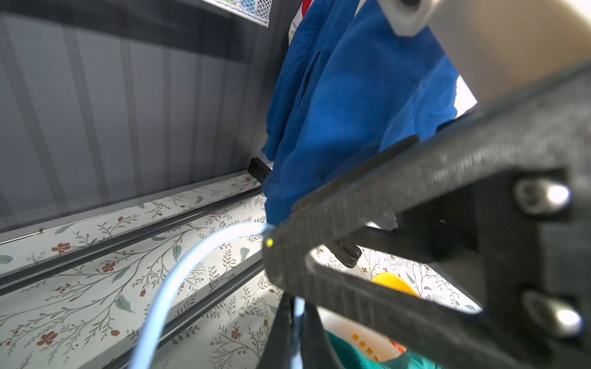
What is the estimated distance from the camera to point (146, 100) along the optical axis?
1.191 ft

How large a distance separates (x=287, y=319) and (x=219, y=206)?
0.398 meters

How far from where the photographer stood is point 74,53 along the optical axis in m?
0.275

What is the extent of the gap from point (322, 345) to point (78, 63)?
426 mm

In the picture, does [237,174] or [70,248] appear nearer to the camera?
[70,248]

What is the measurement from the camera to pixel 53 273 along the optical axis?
0.873 ft

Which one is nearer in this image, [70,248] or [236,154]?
[70,248]

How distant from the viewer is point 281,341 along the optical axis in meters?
0.066

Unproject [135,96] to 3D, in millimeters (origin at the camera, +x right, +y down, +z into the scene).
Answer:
(-269, -140, 349)

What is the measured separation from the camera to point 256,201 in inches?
21.12

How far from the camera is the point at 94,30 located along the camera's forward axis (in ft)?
0.908

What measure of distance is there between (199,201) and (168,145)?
130mm

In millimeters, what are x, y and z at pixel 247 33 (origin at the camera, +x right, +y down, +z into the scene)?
(-98, -293, 428)

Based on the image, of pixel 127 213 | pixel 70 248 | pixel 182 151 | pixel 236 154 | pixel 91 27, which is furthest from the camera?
pixel 236 154

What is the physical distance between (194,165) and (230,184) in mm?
98

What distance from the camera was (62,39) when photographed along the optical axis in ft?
0.858

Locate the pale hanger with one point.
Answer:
(169,281)

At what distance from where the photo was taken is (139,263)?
0.335 metres
